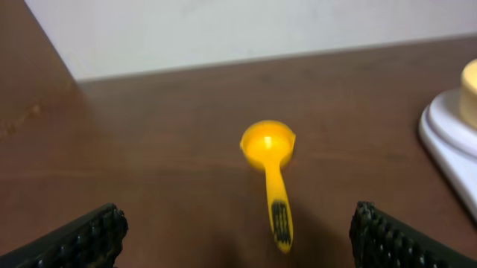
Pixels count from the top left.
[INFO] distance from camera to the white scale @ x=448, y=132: 25.6 cm.
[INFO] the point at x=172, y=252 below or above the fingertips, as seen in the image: Below.
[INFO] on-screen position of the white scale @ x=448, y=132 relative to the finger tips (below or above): Above.
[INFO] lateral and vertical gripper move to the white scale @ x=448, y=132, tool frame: 22.3 cm right / 3.9 cm down.
